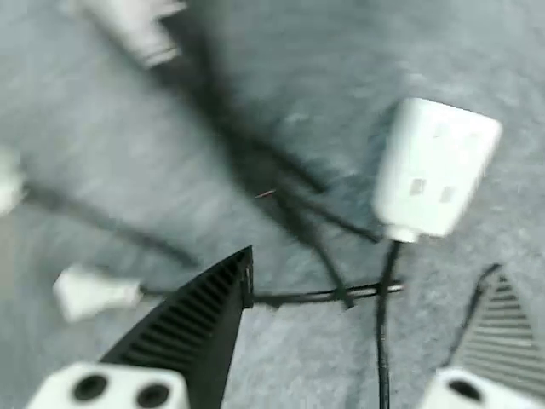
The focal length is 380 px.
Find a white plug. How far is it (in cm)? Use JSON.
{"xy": [441, 145], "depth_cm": 14.1}
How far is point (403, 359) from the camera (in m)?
0.196
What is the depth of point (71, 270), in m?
0.190
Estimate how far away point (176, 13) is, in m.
0.144
